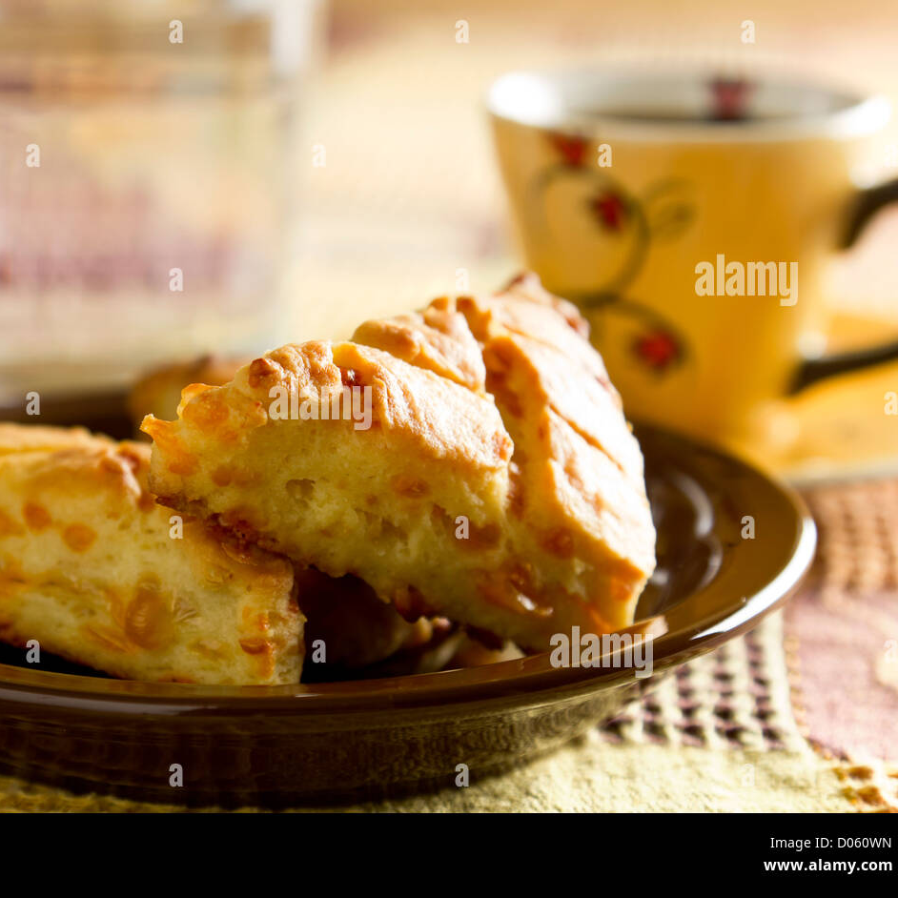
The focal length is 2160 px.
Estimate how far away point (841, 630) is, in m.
0.443
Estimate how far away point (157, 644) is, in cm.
35.1
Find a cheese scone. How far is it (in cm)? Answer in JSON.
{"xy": [433, 466], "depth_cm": 34.2}
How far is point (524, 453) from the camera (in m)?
0.362
